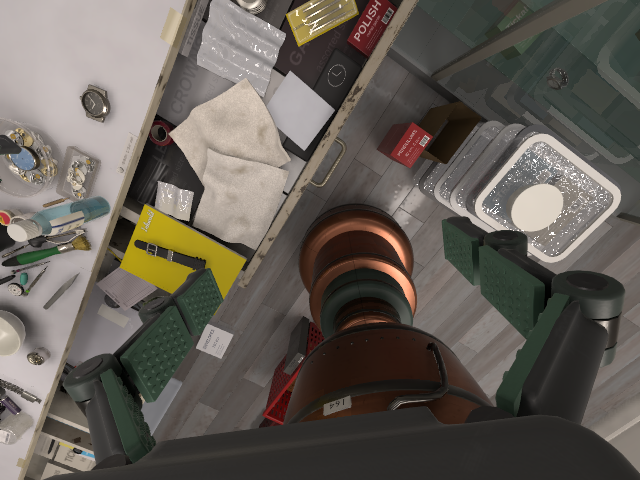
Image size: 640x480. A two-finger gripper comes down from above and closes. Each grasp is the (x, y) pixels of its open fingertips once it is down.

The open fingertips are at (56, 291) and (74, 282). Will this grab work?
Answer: No

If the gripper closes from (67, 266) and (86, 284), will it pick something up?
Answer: No

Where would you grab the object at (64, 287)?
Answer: [[54, 278], [76, 295]]

